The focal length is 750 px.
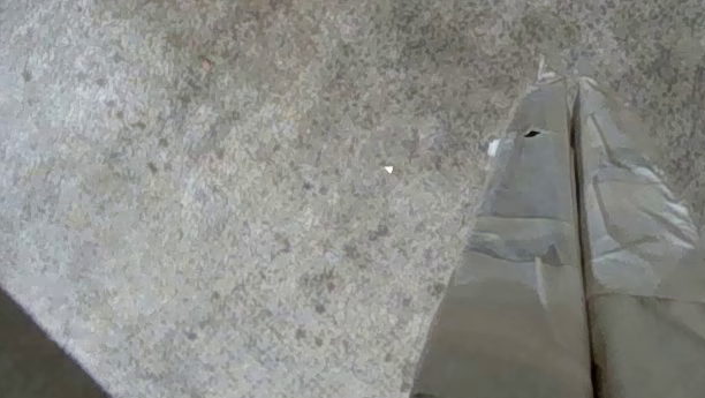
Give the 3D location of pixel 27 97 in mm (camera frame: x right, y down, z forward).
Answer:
(-232, -76, 593)

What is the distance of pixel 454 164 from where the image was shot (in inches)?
20.99

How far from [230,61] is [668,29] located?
31.1 cm

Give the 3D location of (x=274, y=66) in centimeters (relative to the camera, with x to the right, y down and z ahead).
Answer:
(-5.3, -9.5, 54.7)

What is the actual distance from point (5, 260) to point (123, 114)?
0.487 ft

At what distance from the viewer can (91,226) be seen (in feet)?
1.978

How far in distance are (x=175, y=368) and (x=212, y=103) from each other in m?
0.206

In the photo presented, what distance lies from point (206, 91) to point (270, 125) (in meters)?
0.051

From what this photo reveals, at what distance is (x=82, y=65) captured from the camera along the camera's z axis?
57.8cm

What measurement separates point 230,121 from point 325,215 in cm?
9.6

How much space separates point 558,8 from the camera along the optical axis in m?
0.494

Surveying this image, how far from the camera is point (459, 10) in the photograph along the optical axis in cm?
51.0

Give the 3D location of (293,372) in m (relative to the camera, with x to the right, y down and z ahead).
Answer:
(-0.041, 0.130, 0.594)

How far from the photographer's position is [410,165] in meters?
0.540

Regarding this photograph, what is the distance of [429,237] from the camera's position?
1.801 feet

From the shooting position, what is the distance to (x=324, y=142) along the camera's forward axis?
0.551 m

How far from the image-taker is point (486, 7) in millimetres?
505

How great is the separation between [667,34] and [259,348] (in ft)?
1.247
